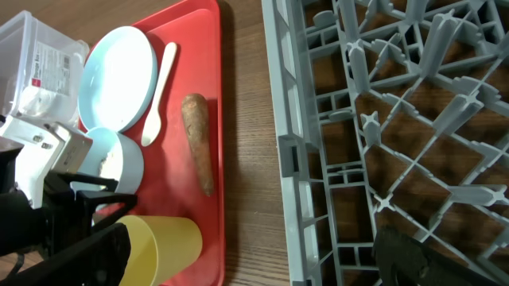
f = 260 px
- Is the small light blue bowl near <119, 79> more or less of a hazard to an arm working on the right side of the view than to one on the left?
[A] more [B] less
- B
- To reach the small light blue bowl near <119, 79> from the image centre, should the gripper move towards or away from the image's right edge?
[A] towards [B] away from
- B
